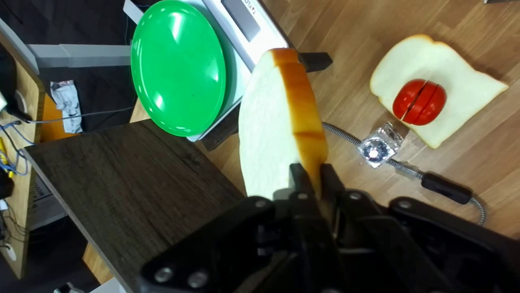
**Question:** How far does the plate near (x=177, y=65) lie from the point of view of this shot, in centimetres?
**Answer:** 39.7 centimetres

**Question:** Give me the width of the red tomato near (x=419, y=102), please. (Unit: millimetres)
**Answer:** 51 millimetres

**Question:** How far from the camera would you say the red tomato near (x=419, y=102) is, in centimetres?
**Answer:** 35.8 centimetres

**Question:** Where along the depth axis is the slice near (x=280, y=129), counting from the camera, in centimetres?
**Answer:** 18.4 centimetres

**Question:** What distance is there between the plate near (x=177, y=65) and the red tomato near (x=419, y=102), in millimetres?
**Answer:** 309 millimetres

